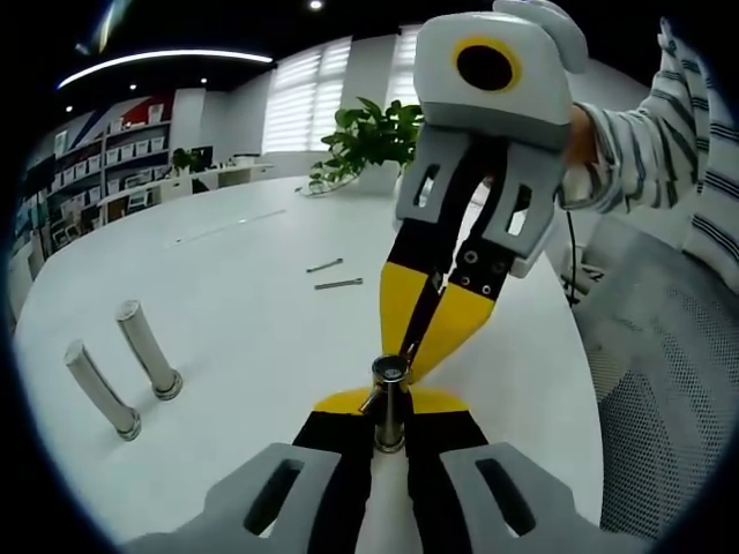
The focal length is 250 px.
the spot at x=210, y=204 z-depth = 54.3 centimeters
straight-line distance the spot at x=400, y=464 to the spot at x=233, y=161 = 421.9 centimeters
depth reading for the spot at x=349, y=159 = 71.0 centimeters
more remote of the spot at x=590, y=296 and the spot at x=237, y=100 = The spot at x=237, y=100
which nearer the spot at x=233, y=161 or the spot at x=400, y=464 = The spot at x=400, y=464
